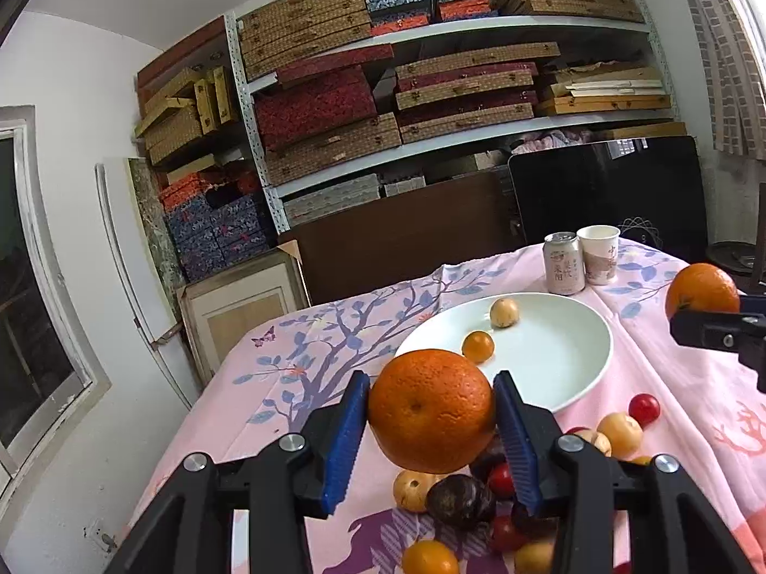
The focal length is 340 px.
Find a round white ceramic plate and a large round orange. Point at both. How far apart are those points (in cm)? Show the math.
Round white ceramic plate: pixel (590, 363), depth: about 32.8 cm
Large round orange: pixel (431, 412), depth: about 9.9 cm
Gap in the image plane: about 17.7 cm
Depth gap = 32.8 - 9.9 = 22.9 cm
Straight-line distance = sqrt(gap in the image plane^2 + depth gap^2) = sqrt(17.7^2 + 22.9^2) = 28.9 cm
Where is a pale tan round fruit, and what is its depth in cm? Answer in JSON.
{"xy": [505, 314], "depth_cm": 44.5}
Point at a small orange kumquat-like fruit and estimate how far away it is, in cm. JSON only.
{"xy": [477, 347], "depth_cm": 38.7}
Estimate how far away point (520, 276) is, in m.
0.61
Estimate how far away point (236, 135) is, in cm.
129.8
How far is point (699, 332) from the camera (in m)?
0.12
